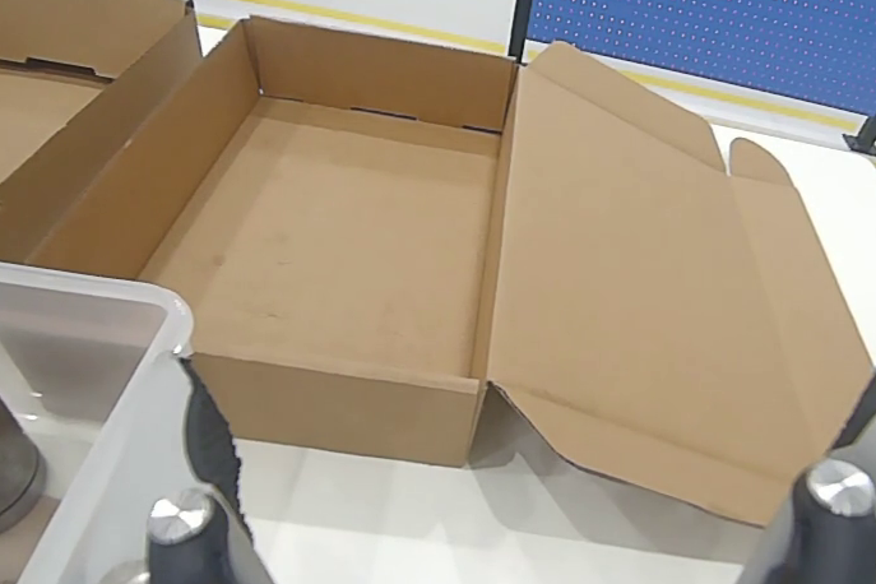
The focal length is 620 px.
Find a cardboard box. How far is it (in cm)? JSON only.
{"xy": [390, 231], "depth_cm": 41.6}
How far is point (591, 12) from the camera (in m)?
2.258
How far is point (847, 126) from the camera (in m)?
2.442
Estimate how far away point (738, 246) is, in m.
0.450
